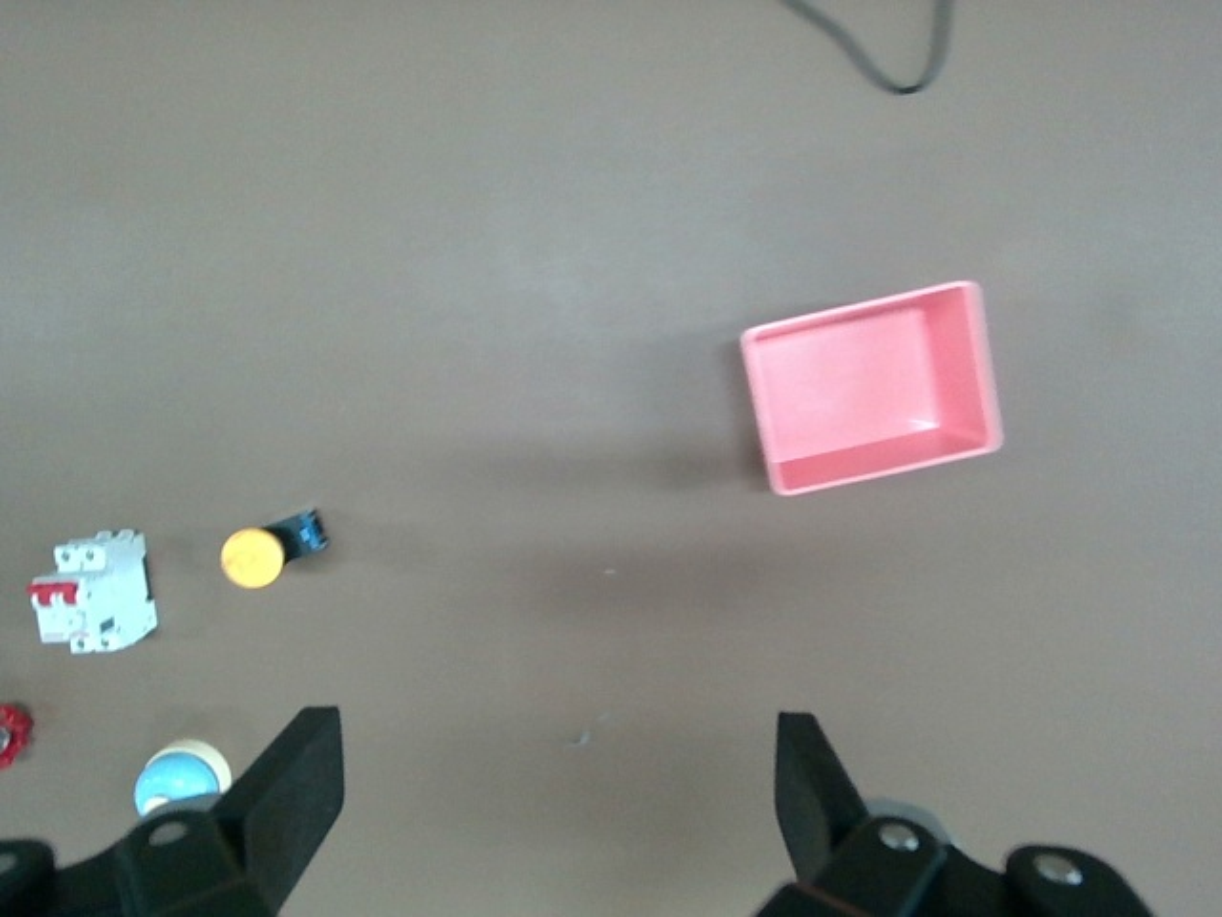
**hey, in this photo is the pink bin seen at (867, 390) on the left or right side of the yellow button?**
right

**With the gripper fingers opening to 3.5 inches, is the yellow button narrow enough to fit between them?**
yes

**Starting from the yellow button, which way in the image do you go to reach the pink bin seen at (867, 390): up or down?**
up

